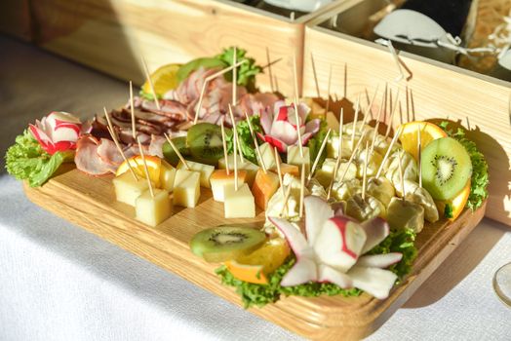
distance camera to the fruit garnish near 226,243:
29.4 inches
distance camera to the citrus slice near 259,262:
28.4 inches
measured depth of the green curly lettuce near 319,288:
28.2 inches
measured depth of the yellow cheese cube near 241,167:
32.8 inches
